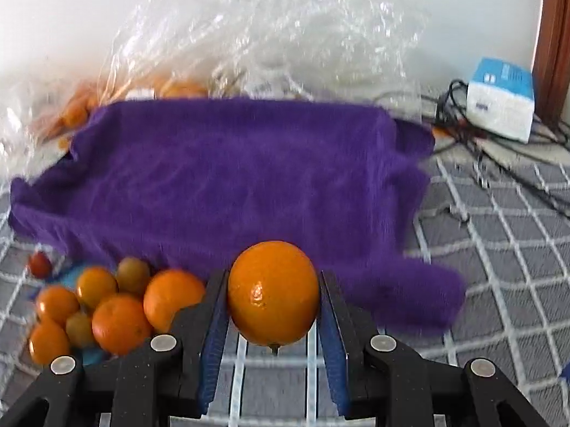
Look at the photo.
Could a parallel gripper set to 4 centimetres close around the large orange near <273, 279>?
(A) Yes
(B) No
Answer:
(A) Yes
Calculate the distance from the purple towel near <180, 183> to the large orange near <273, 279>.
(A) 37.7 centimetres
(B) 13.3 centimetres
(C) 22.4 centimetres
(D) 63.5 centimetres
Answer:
(C) 22.4 centimetres
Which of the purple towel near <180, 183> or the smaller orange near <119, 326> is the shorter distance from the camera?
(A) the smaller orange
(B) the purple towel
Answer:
(A) the smaller orange
